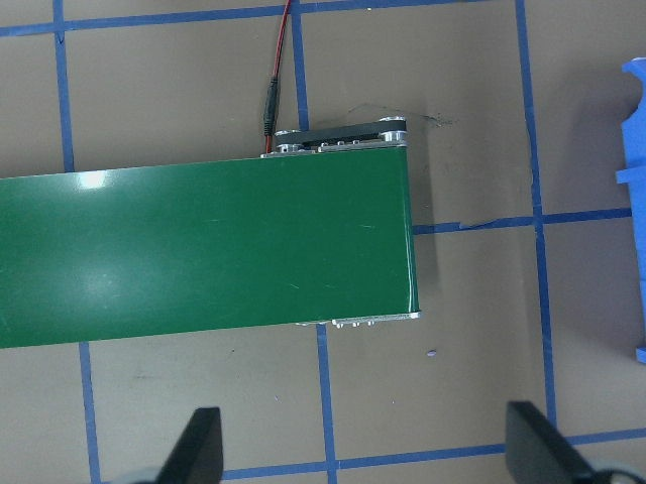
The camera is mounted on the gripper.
estimated 3D distance, the spot at pixel [132, 173] to the spot at pixel [49, 187] (mm): 73
the spot at pixel [54, 351] vs the spot at pixel [49, 187] depth delta (mm): 68
depth diff the spot at pixel [204, 154] - the spot at pixel [132, 173] (mm): 67
depth to the spot at pixel [175, 145] (mm): 476
